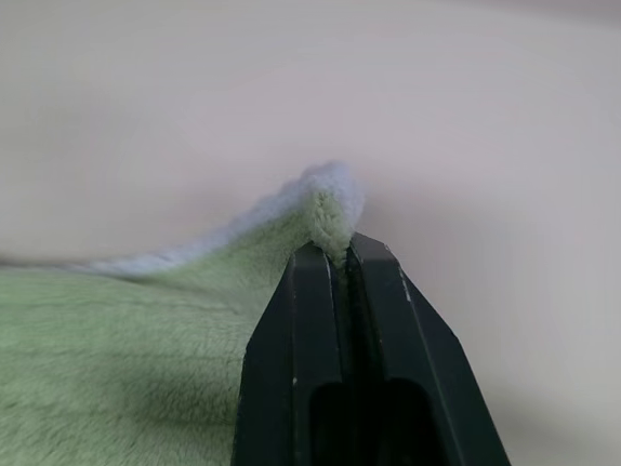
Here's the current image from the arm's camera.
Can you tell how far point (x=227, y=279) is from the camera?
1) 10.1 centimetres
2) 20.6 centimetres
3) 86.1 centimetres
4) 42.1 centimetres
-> 1
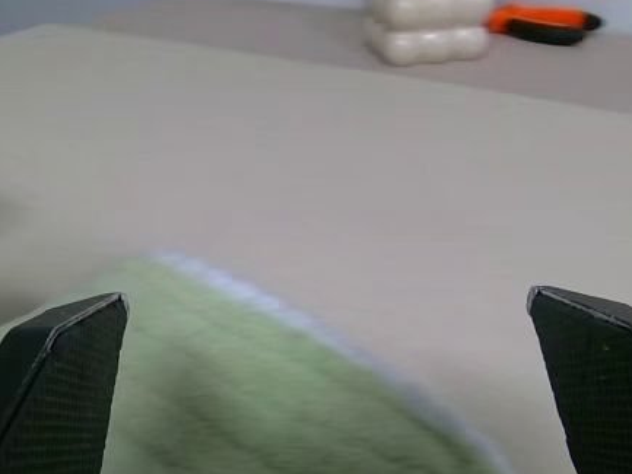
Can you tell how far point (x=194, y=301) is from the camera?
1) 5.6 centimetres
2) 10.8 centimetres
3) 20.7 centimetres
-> 3
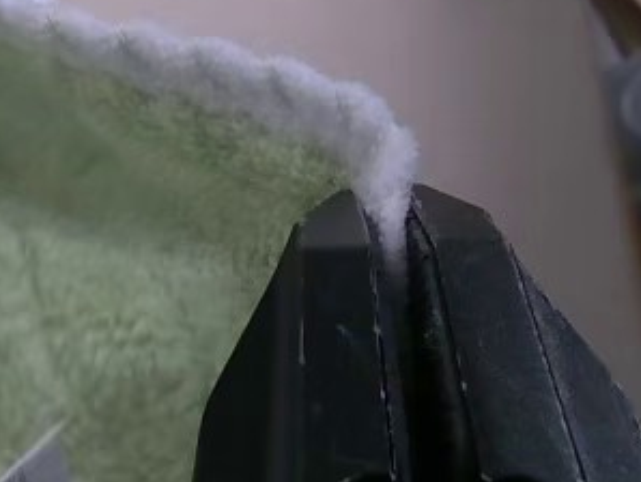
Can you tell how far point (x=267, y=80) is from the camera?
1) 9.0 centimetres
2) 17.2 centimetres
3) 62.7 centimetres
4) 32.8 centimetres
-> 1
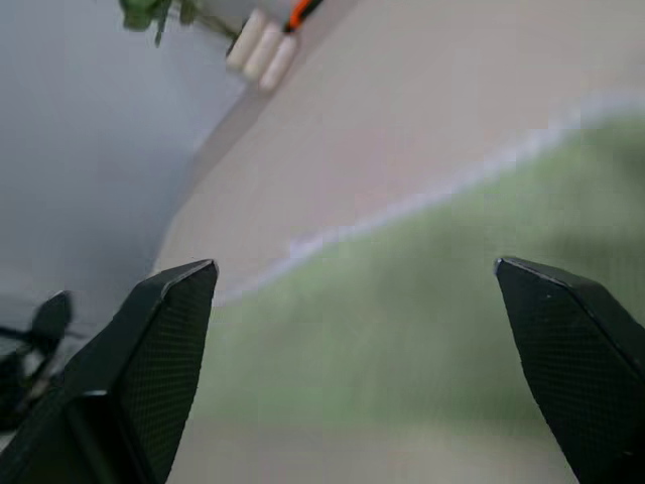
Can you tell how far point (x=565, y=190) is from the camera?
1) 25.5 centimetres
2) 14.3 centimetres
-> 2
